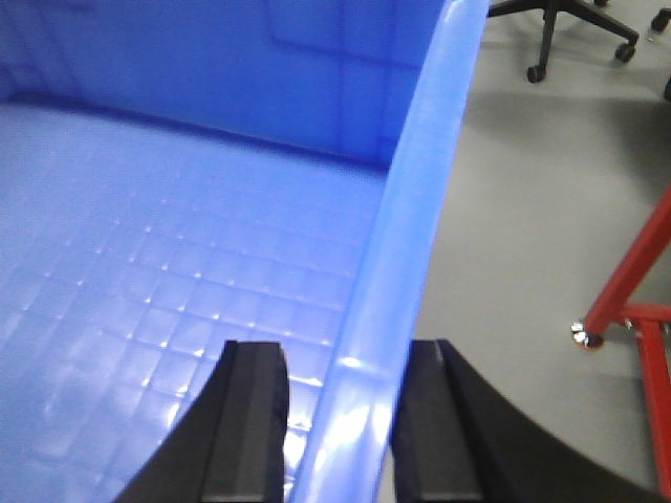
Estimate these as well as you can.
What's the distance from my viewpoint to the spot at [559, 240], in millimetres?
About 1155 millimetres
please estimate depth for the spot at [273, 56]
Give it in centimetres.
About 30 centimetres
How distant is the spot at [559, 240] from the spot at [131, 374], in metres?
About 1.09 metres
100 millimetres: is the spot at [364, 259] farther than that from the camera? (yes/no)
Yes
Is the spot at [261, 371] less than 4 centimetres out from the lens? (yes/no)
No
